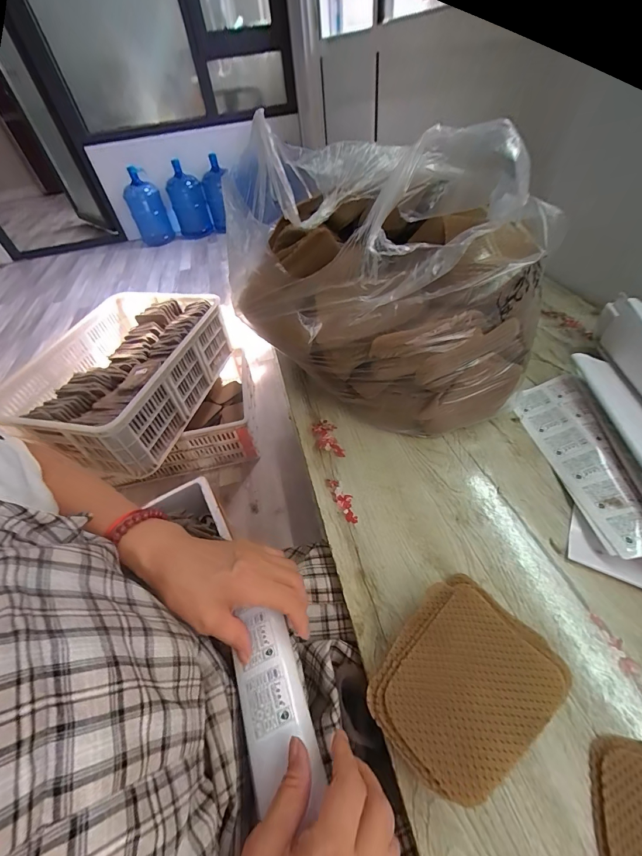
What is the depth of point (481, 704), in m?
0.259
